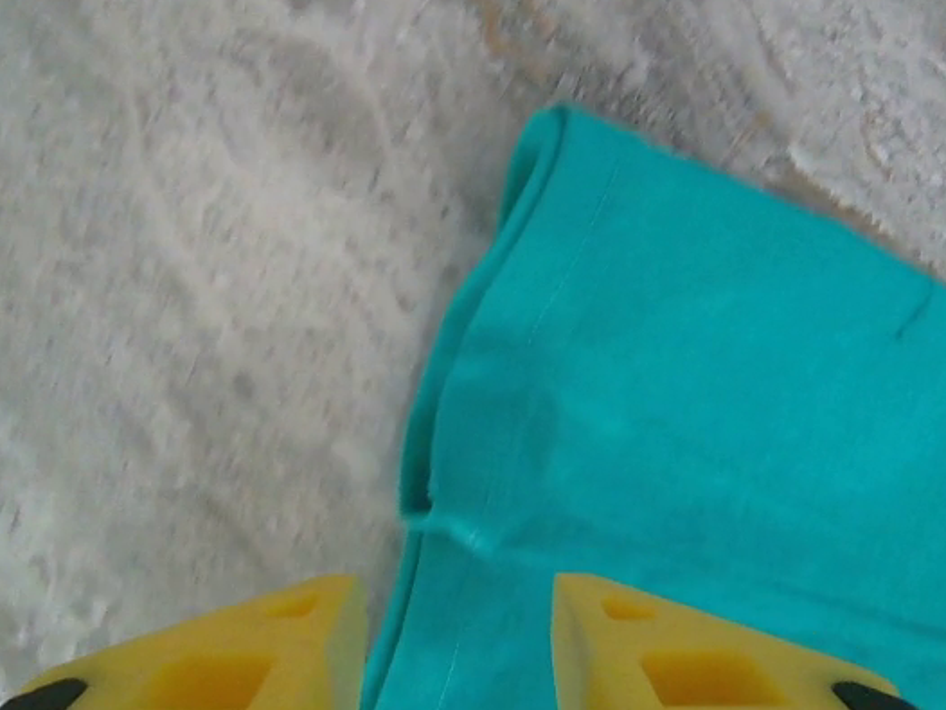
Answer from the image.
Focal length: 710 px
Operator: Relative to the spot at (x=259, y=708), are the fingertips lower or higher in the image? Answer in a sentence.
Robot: In the image, the fingertips appear higher than the spot at (x=259, y=708).
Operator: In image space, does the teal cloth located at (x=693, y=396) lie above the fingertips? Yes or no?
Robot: Yes.
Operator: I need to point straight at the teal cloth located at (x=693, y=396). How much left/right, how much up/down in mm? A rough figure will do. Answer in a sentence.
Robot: Aiming the tool tip at the teal cloth without moving forward requires 46 mm to the right and 4 mm up.
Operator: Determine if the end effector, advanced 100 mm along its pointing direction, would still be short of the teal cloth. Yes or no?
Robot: No.
